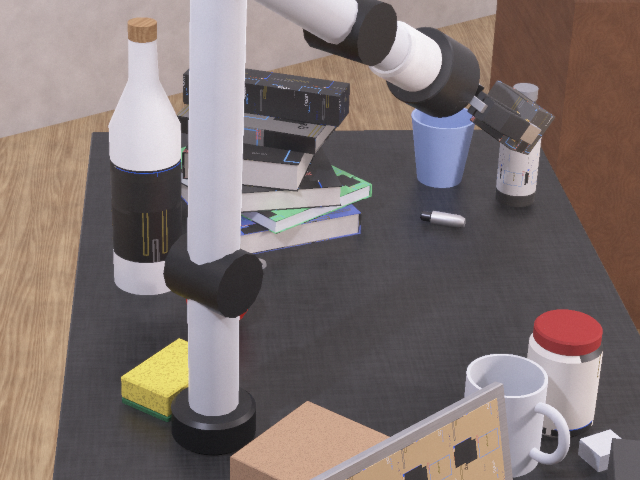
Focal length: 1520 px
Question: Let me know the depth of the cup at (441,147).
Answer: 1.89 m

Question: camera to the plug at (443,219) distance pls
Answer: 1.82 m

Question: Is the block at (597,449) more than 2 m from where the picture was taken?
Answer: nope

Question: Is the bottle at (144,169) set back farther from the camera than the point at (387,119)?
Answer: nope

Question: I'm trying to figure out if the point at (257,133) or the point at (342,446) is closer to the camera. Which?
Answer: the point at (342,446)

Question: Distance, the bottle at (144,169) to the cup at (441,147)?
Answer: 0.45 m

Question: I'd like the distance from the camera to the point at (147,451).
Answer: 1.41 m

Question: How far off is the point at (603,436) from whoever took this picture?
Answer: 1.42 m

